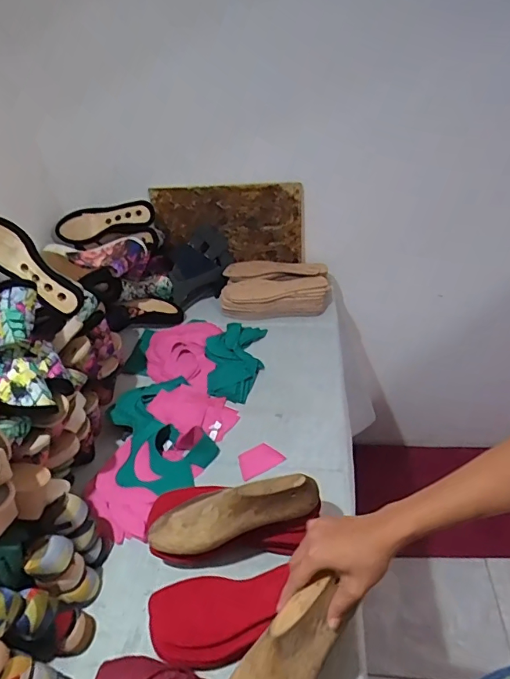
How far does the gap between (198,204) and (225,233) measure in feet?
0.32

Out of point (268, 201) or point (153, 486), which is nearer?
point (153, 486)

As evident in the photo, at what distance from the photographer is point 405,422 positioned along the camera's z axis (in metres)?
1.51

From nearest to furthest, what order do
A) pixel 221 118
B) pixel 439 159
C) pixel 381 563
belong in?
pixel 381 563 < pixel 439 159 < pixel 221 118

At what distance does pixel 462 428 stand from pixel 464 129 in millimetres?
1191

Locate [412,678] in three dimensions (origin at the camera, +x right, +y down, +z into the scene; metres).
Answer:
(0.393, 0.849, 1.148)

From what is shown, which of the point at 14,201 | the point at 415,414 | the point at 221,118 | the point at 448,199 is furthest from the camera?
the point at 415,414

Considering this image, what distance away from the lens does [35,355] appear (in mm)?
723

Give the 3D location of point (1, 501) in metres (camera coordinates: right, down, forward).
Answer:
(-0.312, 0.200, 0.566)

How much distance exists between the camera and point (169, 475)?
31.33 inches

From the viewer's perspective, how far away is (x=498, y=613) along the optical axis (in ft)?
4.19

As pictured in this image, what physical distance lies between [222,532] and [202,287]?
70.1cm

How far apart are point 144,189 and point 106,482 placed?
681 mm

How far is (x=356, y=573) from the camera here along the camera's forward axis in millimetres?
465

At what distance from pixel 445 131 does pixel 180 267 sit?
748 mm

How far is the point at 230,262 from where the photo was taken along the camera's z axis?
1.19 meters

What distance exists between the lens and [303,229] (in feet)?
3.77

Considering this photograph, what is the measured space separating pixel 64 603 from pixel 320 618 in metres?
0.35

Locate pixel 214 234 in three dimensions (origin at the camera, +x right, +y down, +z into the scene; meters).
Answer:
(-0.100, -0.260, 1.132)

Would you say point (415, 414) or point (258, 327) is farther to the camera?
point (415, 414)

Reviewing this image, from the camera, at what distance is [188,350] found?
1007 millimetres

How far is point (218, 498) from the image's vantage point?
1.975 feet

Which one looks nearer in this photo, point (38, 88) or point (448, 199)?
point (448, 199)
